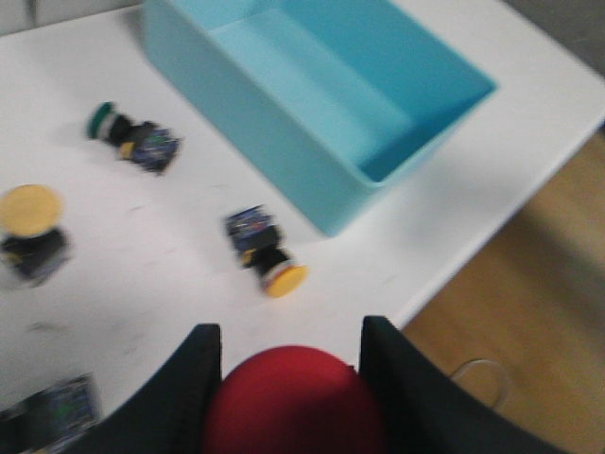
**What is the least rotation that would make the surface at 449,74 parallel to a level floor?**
89°.

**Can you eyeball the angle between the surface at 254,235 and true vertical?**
86°.

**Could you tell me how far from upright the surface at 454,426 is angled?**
39°.

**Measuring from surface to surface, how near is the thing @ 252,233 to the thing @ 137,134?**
10.3 cm.

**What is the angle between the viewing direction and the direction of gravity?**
36°.

